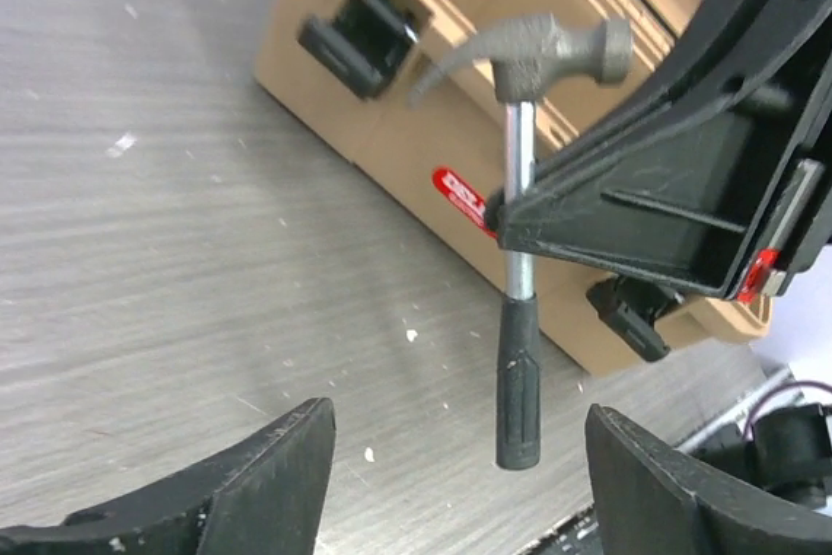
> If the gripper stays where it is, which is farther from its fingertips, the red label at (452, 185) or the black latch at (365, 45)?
The red label.
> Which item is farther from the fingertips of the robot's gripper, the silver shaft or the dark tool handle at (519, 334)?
The silver shaft.
